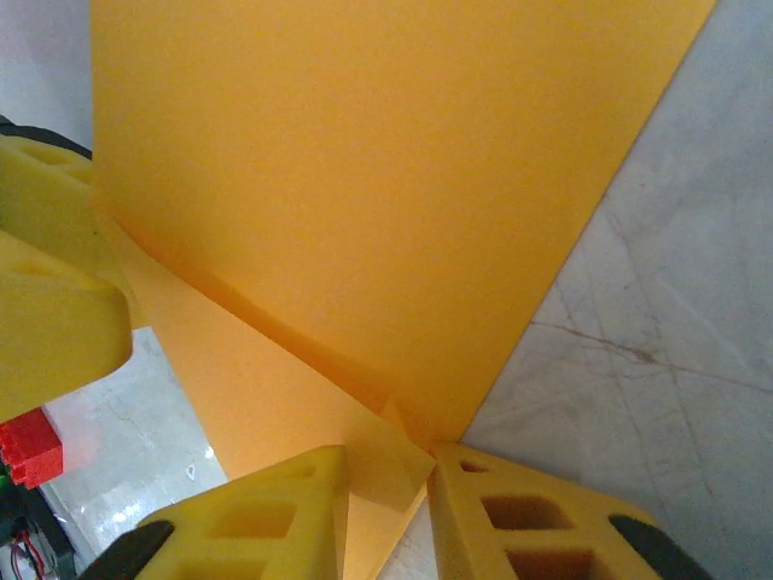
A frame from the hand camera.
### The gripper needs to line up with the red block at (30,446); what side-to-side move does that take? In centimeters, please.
Maybe 21 cm left.

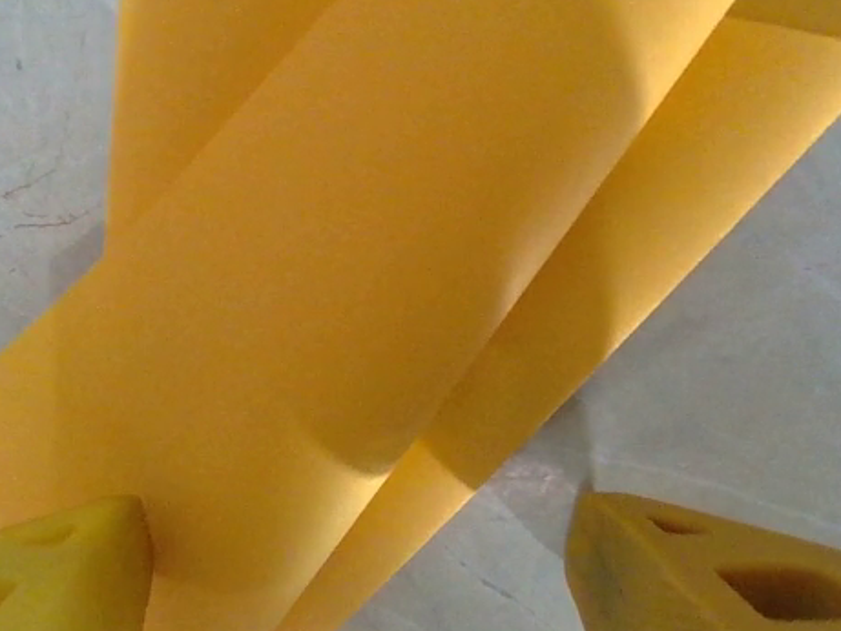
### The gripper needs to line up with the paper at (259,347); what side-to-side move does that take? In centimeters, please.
Maybe 1 cm left.

